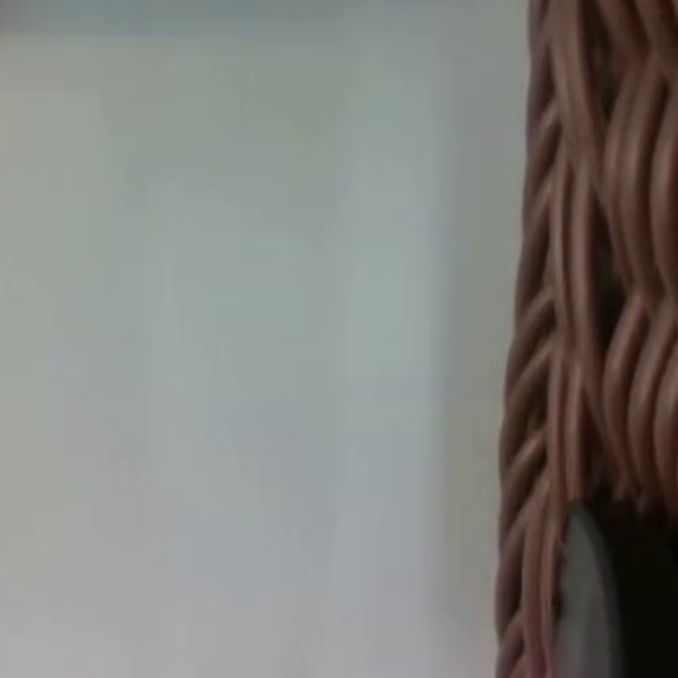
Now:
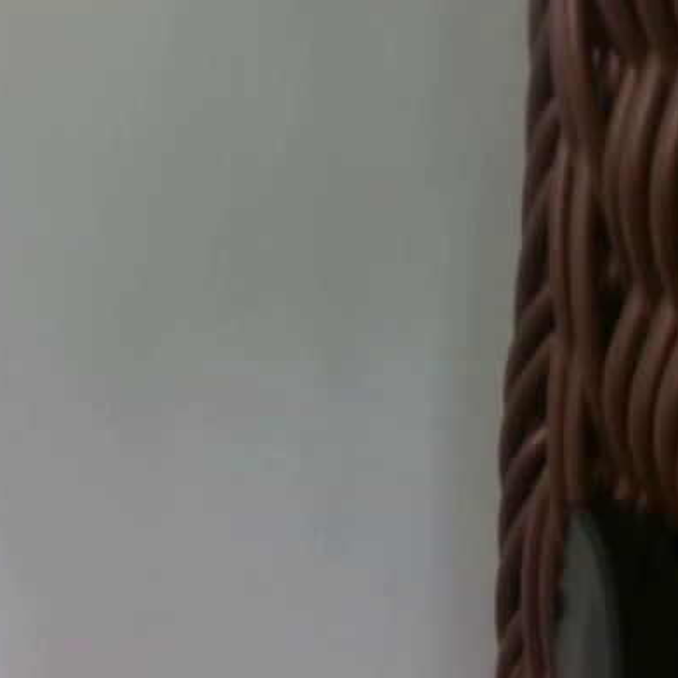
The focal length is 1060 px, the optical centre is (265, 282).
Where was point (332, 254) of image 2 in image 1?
[67, 511]
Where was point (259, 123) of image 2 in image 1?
out of view
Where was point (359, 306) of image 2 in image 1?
[117, 546]
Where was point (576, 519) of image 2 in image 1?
on the gripper
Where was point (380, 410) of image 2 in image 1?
[175, 629]
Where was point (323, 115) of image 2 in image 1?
[8, 389]
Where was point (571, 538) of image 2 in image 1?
on the gripper
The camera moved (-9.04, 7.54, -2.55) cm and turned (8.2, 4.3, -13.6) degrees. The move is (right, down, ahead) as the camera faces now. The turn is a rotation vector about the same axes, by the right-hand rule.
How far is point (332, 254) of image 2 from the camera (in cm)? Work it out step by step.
Match in image 1: (67, 511)
Lens distortion: small
Without the rotation = (67, 511) rotated by (-8.2, -4.3, 13.6) degrees = (-96, 614)
Disparity in x = -96 − 332 = -428 px
Pixels from centre = -96 − 265 = -361 px
Depth = (focal length × move right − pixels from centre × move ahead) / disparity = (1060 × (-9.04) − (-361) × (-2.55)) / (-428) = (-9582.4 − 920.55) / (-428) = -10502.95 / (-428) = 24.5 cm
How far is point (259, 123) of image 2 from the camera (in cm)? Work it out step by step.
Match in image 1: out of view, so can't triangulate
Depth by eye ≈ 23.2 cm
